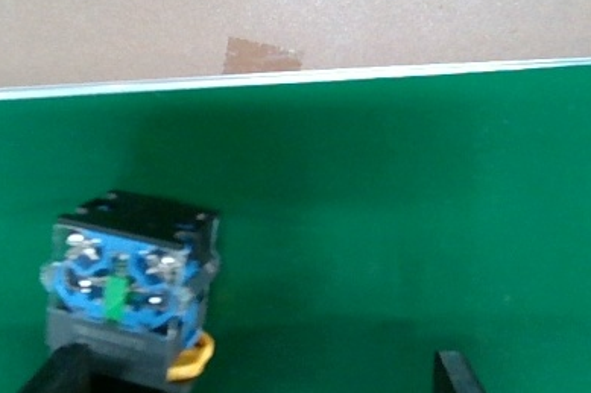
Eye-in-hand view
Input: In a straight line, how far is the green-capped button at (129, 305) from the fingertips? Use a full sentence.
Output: The green-capped button at (129, 305) sits 1.7 in from the gripper's fingertips.
